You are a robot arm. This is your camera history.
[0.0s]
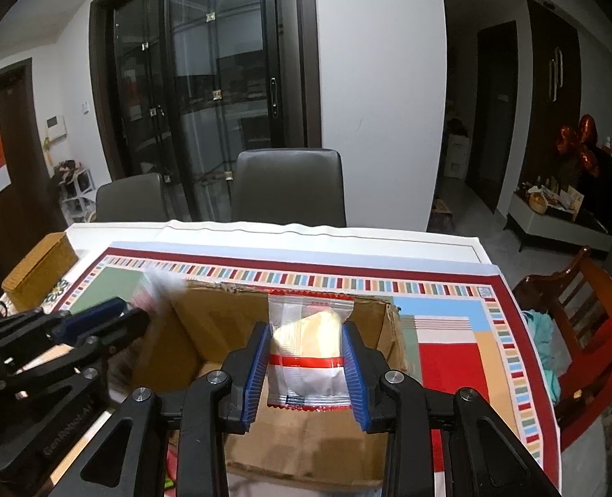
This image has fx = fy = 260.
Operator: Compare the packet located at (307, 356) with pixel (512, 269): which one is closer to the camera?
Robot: packet located at (307, 356)
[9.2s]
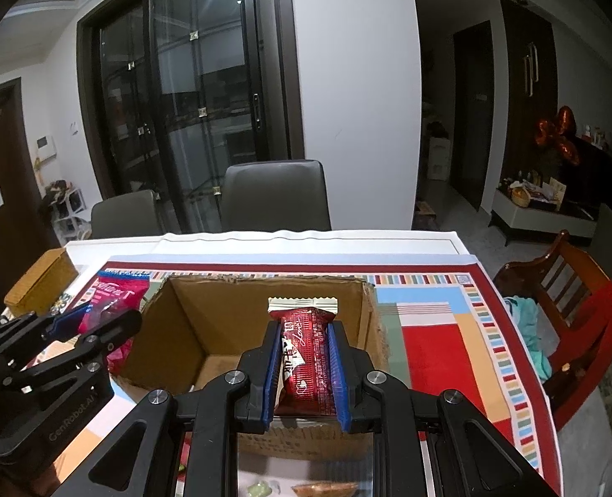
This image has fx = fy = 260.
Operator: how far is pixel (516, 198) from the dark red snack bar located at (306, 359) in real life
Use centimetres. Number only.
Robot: 227.8
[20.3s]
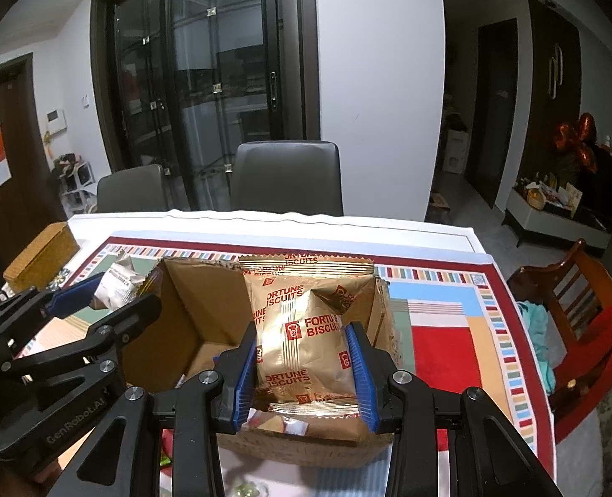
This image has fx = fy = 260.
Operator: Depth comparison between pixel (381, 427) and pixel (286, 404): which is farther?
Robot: pixel (286, 404)
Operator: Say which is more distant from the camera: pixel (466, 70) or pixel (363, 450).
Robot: pixel (466, 70)
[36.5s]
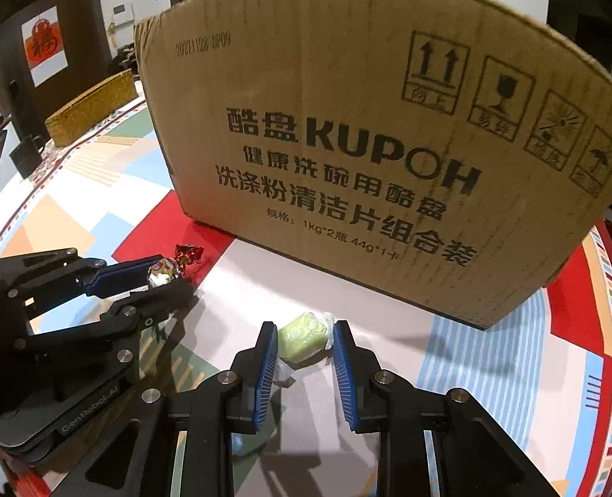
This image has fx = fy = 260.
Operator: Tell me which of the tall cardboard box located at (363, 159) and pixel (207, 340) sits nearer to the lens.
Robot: tall cardboard box located at (363, 159)
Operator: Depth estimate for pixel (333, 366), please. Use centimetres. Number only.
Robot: 12.6
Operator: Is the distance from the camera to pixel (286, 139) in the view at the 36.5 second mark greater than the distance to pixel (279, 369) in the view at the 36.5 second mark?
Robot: No.
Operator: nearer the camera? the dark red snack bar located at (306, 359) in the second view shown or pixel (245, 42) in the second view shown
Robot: dark red snack bar located at (306, 359) in the second view shown
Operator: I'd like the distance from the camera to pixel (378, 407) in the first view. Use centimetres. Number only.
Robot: 6.5
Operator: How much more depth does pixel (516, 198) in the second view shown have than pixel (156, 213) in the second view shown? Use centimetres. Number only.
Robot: 75.3
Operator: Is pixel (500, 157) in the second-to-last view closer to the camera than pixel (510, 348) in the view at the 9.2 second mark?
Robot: No.
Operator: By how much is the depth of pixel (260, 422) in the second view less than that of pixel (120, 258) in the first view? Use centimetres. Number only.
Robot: 47.6
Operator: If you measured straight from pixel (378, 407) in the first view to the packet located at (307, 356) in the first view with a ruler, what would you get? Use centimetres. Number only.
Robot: 5.1
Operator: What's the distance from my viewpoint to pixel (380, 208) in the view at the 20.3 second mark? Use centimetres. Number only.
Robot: 137.0
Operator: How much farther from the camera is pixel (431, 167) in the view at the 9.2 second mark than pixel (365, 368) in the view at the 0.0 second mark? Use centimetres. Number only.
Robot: 295.5
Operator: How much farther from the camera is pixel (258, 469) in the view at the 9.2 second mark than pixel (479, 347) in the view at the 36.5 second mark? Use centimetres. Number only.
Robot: 8.0
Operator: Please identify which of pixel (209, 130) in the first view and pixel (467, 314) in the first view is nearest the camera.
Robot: pixel (467, 314) in the first view
